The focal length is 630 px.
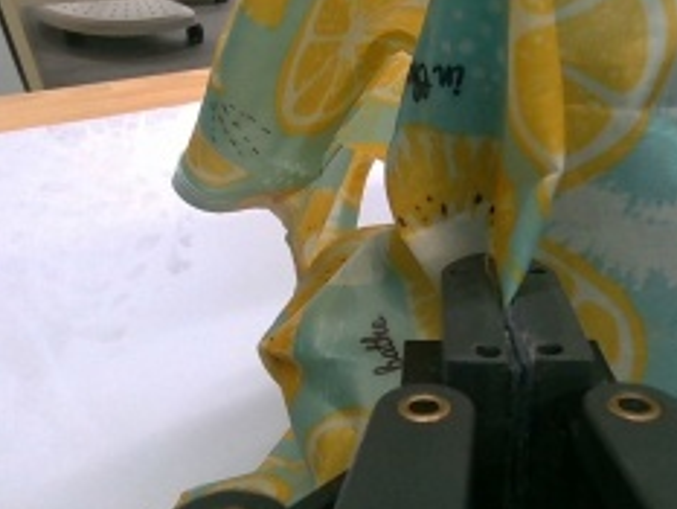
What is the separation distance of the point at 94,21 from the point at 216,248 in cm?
169.9

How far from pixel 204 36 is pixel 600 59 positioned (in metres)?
2.07

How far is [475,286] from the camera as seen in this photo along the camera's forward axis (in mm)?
97

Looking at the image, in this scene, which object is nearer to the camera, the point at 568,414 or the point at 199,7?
the point at 568,414

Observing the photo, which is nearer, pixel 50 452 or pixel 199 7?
pixel 50 452

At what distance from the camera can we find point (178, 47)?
1.97 meters

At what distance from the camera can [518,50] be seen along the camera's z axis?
8.7 cm

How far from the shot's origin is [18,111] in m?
0.53

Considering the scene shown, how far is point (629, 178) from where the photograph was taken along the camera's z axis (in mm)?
117

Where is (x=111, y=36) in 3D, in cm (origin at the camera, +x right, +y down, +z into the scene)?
(-66.1, -64.7, 199.8)

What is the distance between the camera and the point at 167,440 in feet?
0.93

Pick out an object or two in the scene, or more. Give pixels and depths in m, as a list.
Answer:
- cloth [626,167]: 0.116 m

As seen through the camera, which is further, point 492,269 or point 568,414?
point 492,269

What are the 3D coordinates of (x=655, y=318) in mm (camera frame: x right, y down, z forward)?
(75, 15, 140)

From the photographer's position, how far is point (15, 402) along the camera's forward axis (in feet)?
0.98

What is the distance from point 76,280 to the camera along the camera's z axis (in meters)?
0.36

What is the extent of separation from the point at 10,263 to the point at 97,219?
5.2 cm

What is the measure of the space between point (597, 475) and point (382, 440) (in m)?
0.02
